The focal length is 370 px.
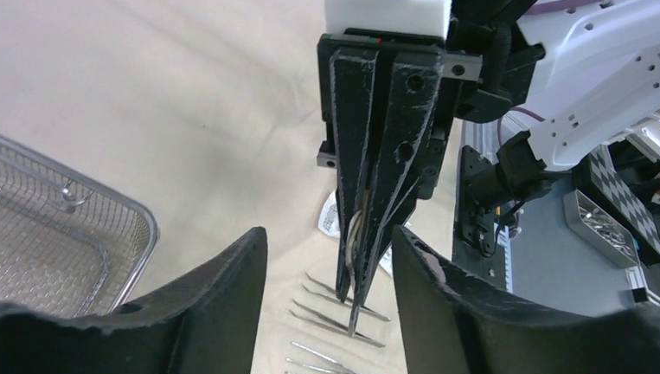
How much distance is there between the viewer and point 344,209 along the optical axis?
18.8cm

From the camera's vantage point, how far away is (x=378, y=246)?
196mm

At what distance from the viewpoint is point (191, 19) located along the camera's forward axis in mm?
467

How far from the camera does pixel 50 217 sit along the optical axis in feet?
0.974

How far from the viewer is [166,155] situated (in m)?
0.372

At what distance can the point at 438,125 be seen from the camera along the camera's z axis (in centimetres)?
21.1

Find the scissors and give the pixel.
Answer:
(353,320)

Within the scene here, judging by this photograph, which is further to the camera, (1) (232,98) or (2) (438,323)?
(1) (232,98)

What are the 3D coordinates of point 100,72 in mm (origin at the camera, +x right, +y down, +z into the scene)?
(-230, -115, 374)

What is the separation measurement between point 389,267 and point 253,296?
35.4cm

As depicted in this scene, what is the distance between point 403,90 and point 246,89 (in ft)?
1.095

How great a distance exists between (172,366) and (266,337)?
307mm

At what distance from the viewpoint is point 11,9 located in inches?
14.00

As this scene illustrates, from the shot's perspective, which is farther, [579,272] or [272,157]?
[579,272]

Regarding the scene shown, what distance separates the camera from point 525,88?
29.4 centimetres

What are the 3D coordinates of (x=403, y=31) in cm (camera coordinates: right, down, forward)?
(3.5, -7.4, 17.7)

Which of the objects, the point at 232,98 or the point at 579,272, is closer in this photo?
the point at 232,98

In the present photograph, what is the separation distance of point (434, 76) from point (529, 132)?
0.412 meters
